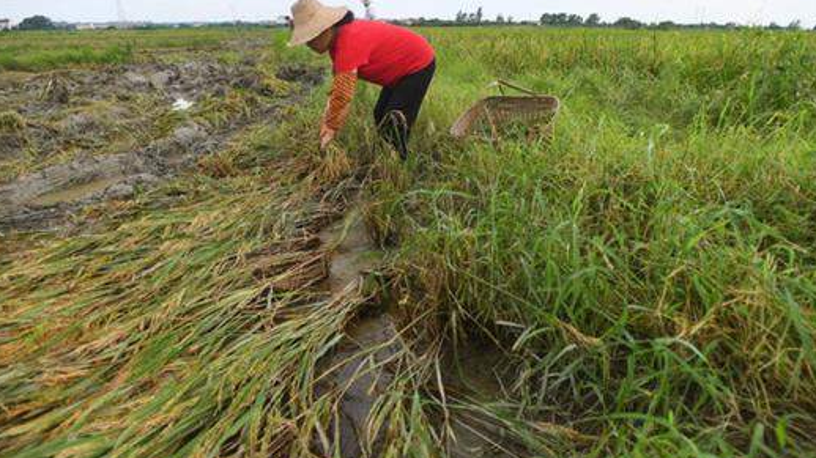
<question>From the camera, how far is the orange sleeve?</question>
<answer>Roughly 9.4 ft</answer>
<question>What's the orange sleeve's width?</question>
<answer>Roughly 0.4 ft</answer>
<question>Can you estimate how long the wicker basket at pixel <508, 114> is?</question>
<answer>Roughly 2.1 ft</answer>
